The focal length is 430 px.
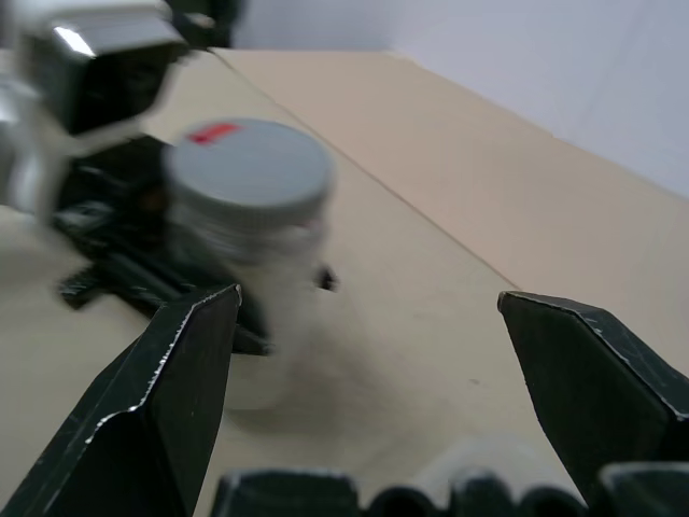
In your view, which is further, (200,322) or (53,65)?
(53,65)

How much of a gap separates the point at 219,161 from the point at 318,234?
3.6cm

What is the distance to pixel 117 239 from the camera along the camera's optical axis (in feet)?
0.481

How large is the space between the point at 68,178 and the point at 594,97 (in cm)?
69.6

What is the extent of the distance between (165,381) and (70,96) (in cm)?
10.7

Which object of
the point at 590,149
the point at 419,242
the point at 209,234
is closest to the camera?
the point at 209,234

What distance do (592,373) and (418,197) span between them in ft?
1.134

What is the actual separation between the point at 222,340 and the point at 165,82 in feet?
0.354

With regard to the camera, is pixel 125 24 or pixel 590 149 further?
pixel 590 149

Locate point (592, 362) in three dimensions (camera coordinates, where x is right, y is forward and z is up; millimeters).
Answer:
(42, 70, -18)

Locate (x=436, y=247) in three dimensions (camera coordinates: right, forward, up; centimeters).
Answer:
(7.9, 34.7, 0.8)

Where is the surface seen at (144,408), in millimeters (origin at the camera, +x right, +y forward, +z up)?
(-27, 58, -21)

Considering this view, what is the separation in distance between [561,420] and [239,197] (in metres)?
0.089

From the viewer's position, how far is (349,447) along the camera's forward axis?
0.646 ft

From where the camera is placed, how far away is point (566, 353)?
77 millimetres

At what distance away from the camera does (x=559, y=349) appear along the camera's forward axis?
0.079 m

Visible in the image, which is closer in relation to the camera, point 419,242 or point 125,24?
point 125,24

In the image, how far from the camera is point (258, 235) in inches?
4.64

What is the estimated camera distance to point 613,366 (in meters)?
0.066

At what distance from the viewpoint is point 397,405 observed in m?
0.220

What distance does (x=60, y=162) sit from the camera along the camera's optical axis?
150mm

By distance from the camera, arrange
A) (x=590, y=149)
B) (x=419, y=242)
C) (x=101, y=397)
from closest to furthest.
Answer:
1. (x=101, y=397)
2. (x=419, y=242)
3. (x=590, y=149)

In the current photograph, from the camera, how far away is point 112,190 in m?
0.149
